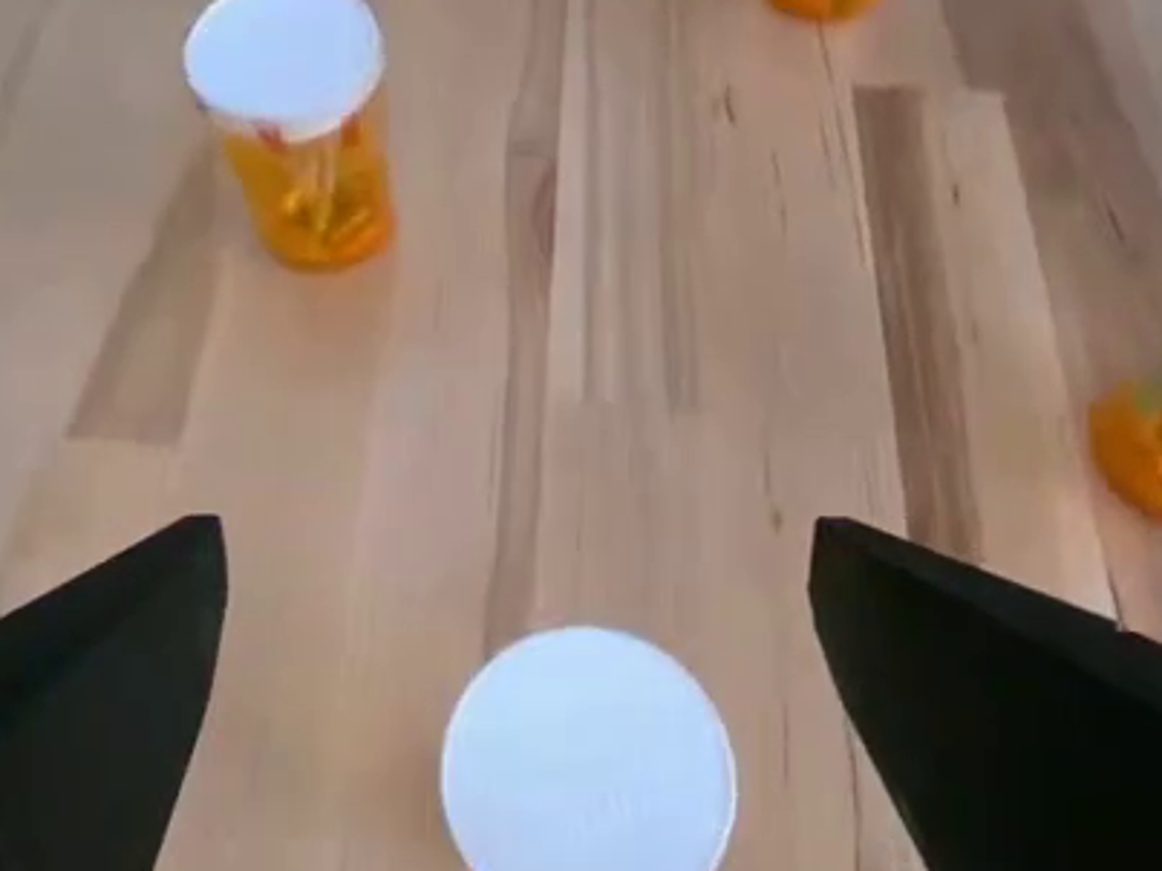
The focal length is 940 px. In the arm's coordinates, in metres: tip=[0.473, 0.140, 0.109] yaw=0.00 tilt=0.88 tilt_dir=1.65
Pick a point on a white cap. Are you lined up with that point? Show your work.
White cap: pixel (589, 759)
Going straight down, the gripper lands at: (542, 649)
Offset right in the image ~ 0.006 m
Offset up in the image ~ -0.017 m
Image right, in the arm's axes = (cos(yaw), sin(yaw)) = (cos(0.00), sin(0.00)) = (1.000, 0.000)
Image up, in the arm's axes = (-sin(yaw), cos(yaw)) = (0.000, 1.000)
Move = offset right * image right + offset up * image up = 0.006 * (1.000, 0.000) + (-0.017) * (0.000, 1.000) = (0.006, -0.017) m
Target = tip + move = (0.473, 0.140) + (0.006, -0.017) = (0.479, 0.123) m
Length of the move = sqrt(0.006**2 + (-0.017)**2) = 0.018 m
Lined up (within 0.02 m)? 0.018 < 0.02, so yes
